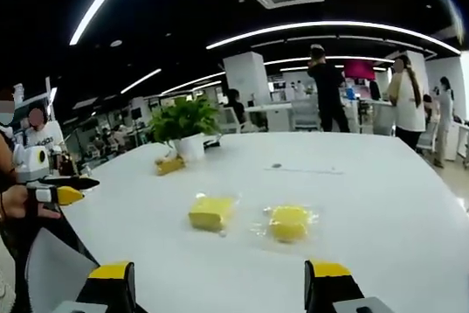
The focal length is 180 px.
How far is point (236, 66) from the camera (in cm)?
482.3
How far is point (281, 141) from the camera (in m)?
0.953
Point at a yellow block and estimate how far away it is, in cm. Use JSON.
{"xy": [210, 214], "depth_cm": 39.9}
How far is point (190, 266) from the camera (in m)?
0.320
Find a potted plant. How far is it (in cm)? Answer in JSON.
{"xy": [180, 125], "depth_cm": 79.4}
